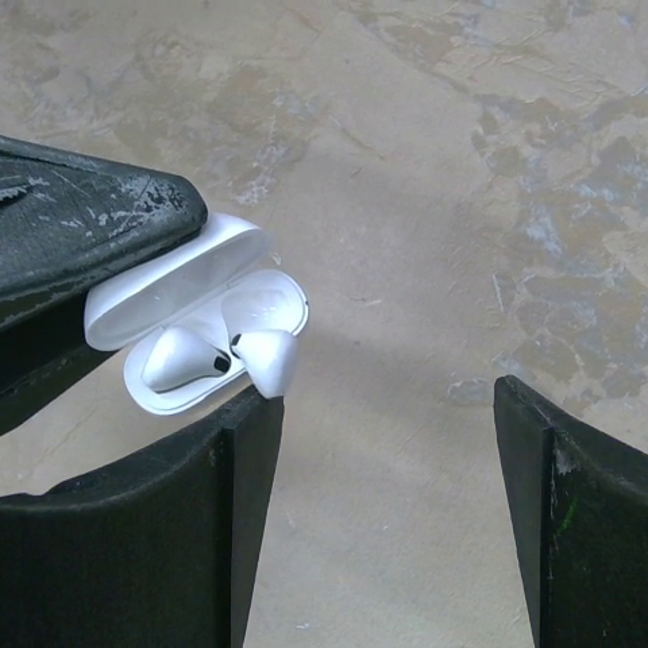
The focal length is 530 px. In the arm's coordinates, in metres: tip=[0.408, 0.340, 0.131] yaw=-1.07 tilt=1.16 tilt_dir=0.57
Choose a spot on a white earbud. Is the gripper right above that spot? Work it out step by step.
White earbud: at (181, 358)
Spot straight below the gripper: (426, 424)
Offset right in the picture ≈ -0.042 m
Offset up in the picture ≈ 0.002 m
Picture right, in the arm's axes = (cos(yaw), sin(yaw)) = (cos(-1.07), sin(-1.07)) = (0.480, -0.877)
Picture up, in the arm's axes = (-sin(yaw), cos(yaw)) = (0.877, 0.480)
Move = offset right * picture right + offset up * picture up = -0.042 * (0.480, -0.877) + 0.002 * (0.877, 0.480) = (-0.018, 0.038) m
New position = tip + move = (0.408, 0.340) + (-0.018, 0.038) = (0.390, 0.378) m
Length of the move = sqrt((-0.018)^2 + 0.038^2) = 0.042 m
Lined up (within 0.02 m)? 0.042 >= 0.02, so no
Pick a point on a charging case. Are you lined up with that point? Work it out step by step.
Charging case: at (208, 277)
Spot straight below the gripper: (426, 424)
Offset right in the picture ≈ -0.036 m
Offset up in the picture ≈ 0.021 m
Picture right, in the arm's axes = (cos(yaw), sin(yaw)) = (cos(-1.07), sin(-1.07)) = (0.480, -0.877)
Picture up, in the arm's axes = (-sin(yaw), cos(yaw)) = (0.877, 0.480)
Move = offset right * picture right + offset up * picture up = -0.036 * (0.480, -0.877) + 0.021 * (0.877, 0.480) = (0.001, 0.042) m
New position = tip + move = (0.408, 0.340) + (0.001, 0.042) = (0.409, 0.382) m
Length of the move = sqrt(0.001^2 + 0.042^2) = 0.042 m
Lined up (within 0.02 m)? 0.042 >= 0.02, so no
